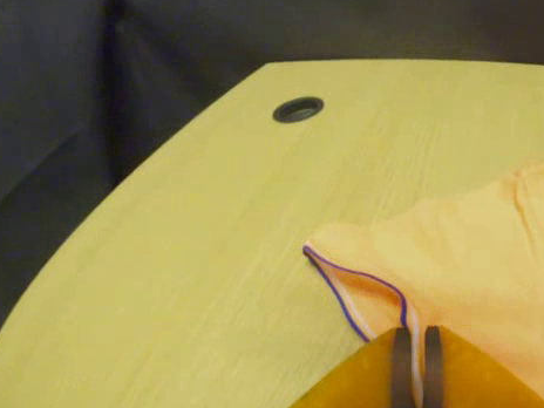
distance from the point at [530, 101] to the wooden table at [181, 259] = 34.6 centimeters.
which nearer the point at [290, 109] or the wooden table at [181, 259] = The wooden table at [181, 259].
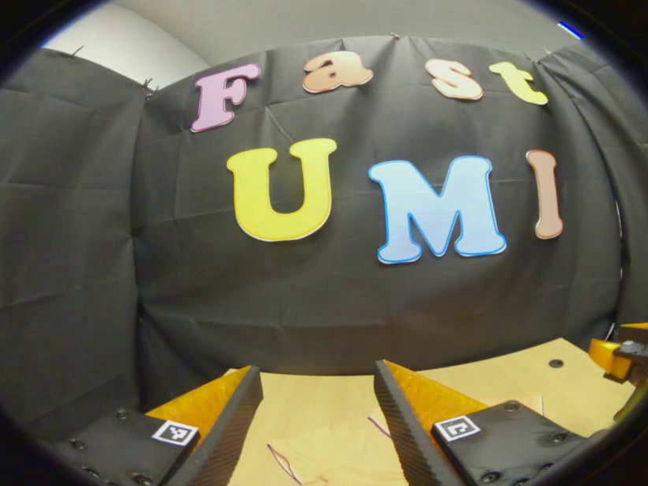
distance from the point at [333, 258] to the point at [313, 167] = 34.3 centimeters.
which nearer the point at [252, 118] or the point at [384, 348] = The point at [384, 348].
